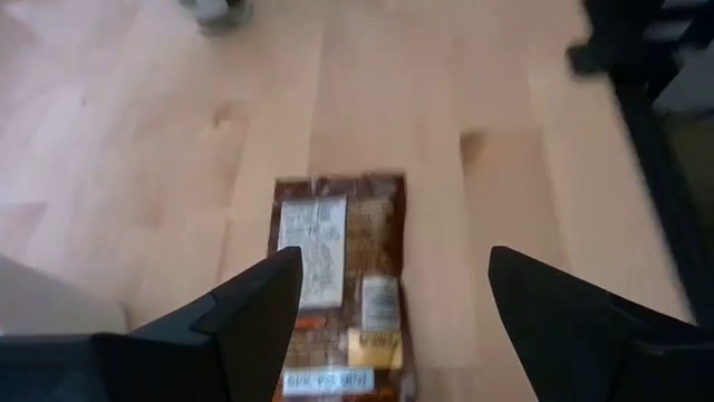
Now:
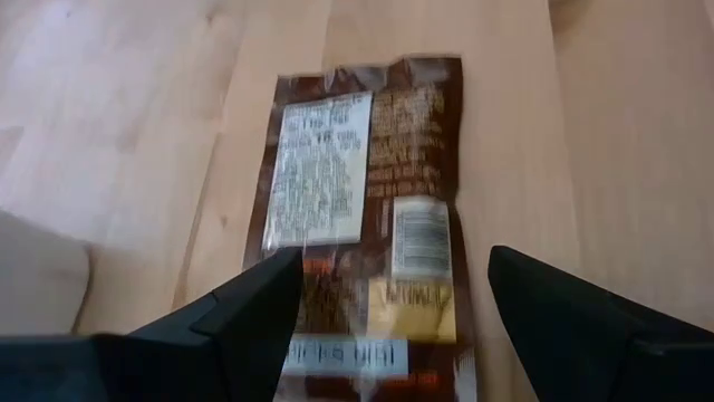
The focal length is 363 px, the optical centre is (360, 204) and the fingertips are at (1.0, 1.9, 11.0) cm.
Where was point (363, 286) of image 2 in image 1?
[343, 335]
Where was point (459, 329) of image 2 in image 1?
[403, 362]
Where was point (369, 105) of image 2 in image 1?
[344, 208]
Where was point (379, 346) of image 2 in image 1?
[356, 373]
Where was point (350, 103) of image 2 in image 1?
[331, 205]
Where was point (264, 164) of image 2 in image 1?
[270, 249]
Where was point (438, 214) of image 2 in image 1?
[392, 287]
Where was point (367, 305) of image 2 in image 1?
[346, 347]
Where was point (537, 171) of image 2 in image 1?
[451, 259]
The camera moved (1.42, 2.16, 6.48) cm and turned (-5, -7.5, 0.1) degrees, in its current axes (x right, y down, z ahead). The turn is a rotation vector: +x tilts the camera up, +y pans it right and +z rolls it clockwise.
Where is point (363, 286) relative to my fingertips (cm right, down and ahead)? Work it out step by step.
In image 1: (343, 335)
Lens distortion: small
Corrected for the turn = (343, 335) rotated by (5, 7.5, -0.1) degrees = (391, 300)
Parallax in x = 391 - 363 = 28 px
Pixels from centre = 391 - 360 = 31 px
Depth = (focal length * move right - pixels from centre * move ahead) / parallax = (363 * 1.42 - 31 * 6.48) / 28 = (515.46 - 200.88) / 28 = 314.58 / 28 = 11.2 cm
Right of the camera = (x - centre x) * depth / focal length = (363 - 360) * 11.2 / 363 = 0.1 cm
Down from the camera = (y - centre y) * depth / focal length = (286 - 204) * 11.2 / 363 = 2.5 cm
Offset = (right, down, depth) - fingertips = (0.1, 2.5, 11.2) - (1.0, 1.9, 11.0) = (-0.9, 0.6, 0.2) cm
Would closing now pinch that exact spot? yes
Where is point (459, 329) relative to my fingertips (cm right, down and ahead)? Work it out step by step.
In image 1: (403, 362)
Lens distortion: small
Corrected for the turn = (403, 362) rotated by (5, 7.5, -0.1) degrees = (450, 329)
Parallax in x = 450 - 459 = -9 px, too small to triangulate
Depth ≈ 9.6 cm
Right of the camera = (x - centre x) * depth / focal length = (459 - 360) * 9.6 / 363 = 2.6 cm
Down from the camera = (y - centre y) * depth / focal length = (329 - 204) * 9.6 / 363 = 3.3 cm
Offset = (right, down, depth) - fingertips = (2.6, 3.3, 9.6) - (1.0, 1.9, 11.0) = (1.6, 1.4, -1.4) cm
Would closing now pinch that exact spot? yes
